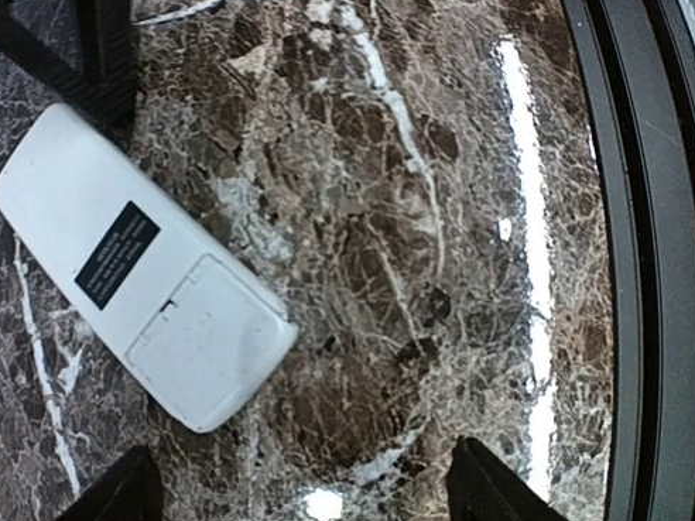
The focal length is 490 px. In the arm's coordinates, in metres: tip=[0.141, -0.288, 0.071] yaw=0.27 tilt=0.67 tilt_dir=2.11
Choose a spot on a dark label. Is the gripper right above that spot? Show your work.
Dark label: at (132, 232)
Spot straight below the gripper: (342, 414)
Gap right in the picture ≈ -0.068 m
Gap up in the picture ≈ 0.061 m
Picture right, in the arm's axes = (cos(yaw), sin(yaw)) = (cos(0.27), sin(0.27)) = (0.964, 0.267)
Picture up, in the arm's axes = (-sin(yaw), cos(yaw)) = (-0.267, 0.964)
Move = gap right * picture right + gap up * picture up = -0.068 * (0.964, 0.267) + 0.061 * (-0.267, 0.964) = (-0.082, 0.041) m
Target = tip + move = (0.141, -0.288) + (-0.082, 0.041) = (0.059, -0.247) m
Distance to move = sqrt((-0.082)^2 + 0.041^2) = 0.092 m
Lined up (within 0.02 m)? 0.092 >= 0.02, so no
